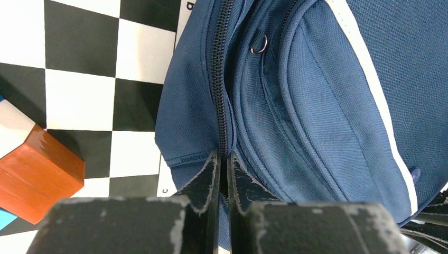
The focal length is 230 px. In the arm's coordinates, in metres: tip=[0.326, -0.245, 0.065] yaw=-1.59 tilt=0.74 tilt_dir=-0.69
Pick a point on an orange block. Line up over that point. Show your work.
Orange block: at (41, 168)
Where the gripper would land: (193, 132)
Gap right in the image ≈ -0.097 m
Gap up in the image ≈ 0.008 m, after correcting for the viewing angle (in raw pixels, the point is below the landing spot)
Image right, in the arm's axes = (cos(yaw), sin(yaw)) = (cos(-1.59), sin(-1.59)) = (-0.019, -1.000)
Image up, in the arm's axes = (-sin(yaw), cos(yaw)) = (1.000, -0.019)
Move = gap right × image right + gap up × image up = -0.097 × (-0.019, -1.000) + 0.008 × (1.000, -0.019) = (0.010, 0.097) m
Goal = tip + move = (0.326, -0.245) + (0.010, 0.097) = (0.336, -0.148) m
Length of the move = √(0.010² + 0.097²) = 0.098 m
Lined up to begin with (within 0.02 m)? 0.098 ≥ 0.02, so no
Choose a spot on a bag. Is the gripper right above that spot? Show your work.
Bag: at (305, 87)
Where the gripper would land: (193, 132)
Gap right in the image ≈ 0.040 m
Gap up in the image ≈ 0.045 m
Image right, in the arm's axes = (cos(yaw), sin(yaw)) = (cos(-1.59), sin(-1.59)) = (-0.019, -1.000)
Image up, in the arm's axes = (-sin(yaw), cos(yaw)) = (1.000, -0.019)
Move = gap right × image right + gap up × image up = 0.040 × (-0.019, -1.000) + 0.045 × (1.000, -0.019) = (0.044, -0.041) m
Goal = tip + move = (0.326, -0.245) + (0.044, -0.041) = (0.370, -0.286) m
Length of the move = √(0.044² + (-0.041)²) = 0.060 m
Lined up (within 0.02 m)? 0.060 ≥ 0.02, so no
